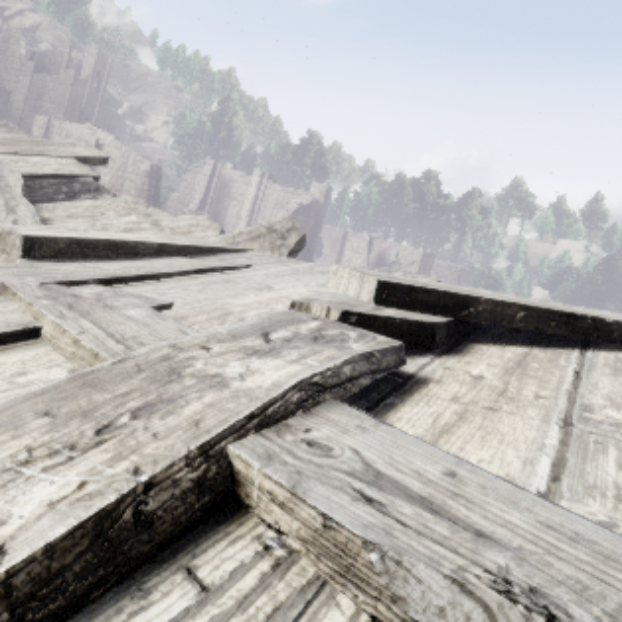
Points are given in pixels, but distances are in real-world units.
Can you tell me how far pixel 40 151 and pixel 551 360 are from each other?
20.3 ft

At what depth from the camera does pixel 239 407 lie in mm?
1659

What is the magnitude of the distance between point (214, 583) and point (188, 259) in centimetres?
392

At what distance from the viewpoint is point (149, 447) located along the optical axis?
140 cm

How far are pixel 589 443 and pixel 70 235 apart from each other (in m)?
3.22

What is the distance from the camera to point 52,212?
19.3ft

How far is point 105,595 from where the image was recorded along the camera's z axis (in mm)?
1126

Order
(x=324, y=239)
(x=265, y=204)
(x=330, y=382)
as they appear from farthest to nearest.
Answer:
(x=324, y=239)
(x=265, y=204)
(x=330, y=382)

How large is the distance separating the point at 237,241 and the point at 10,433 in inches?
203

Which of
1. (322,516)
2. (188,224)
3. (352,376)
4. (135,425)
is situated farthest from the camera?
(188,224)

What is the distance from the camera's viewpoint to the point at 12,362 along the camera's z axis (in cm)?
214

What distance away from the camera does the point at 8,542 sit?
103 centimetres

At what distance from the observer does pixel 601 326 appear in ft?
13.5

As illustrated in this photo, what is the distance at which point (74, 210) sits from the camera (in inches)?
241

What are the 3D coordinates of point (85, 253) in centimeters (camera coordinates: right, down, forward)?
(-157, -40, 421)

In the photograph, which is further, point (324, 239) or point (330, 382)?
point (324, 239)

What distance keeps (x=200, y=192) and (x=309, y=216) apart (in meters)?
9.62

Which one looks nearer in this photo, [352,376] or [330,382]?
[330,382]

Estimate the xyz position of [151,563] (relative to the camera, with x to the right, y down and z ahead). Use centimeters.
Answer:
(-30, 45, 124)

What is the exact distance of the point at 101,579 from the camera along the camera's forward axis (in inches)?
44.7

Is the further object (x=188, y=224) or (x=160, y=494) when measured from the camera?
(x=188, y=224)

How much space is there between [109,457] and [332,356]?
1042 mm

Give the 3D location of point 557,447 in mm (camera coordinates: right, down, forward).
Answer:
(787, 416, 2320)
